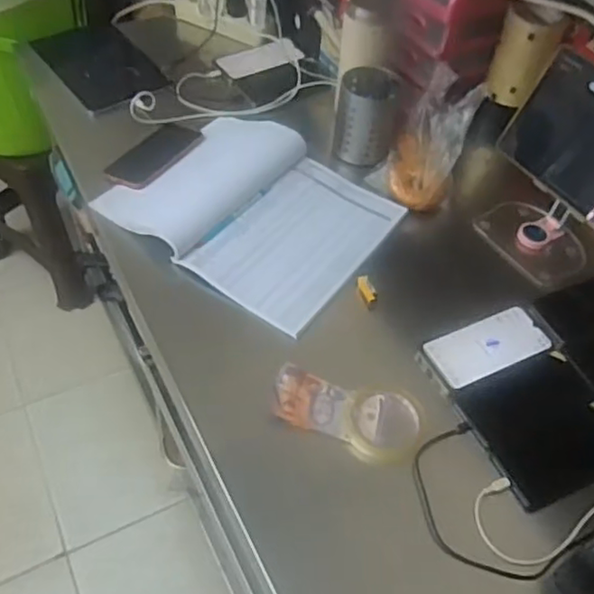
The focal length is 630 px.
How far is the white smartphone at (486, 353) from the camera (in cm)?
79.8
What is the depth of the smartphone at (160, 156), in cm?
99.4
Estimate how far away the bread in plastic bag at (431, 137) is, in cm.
95.1
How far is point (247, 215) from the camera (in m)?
0.909
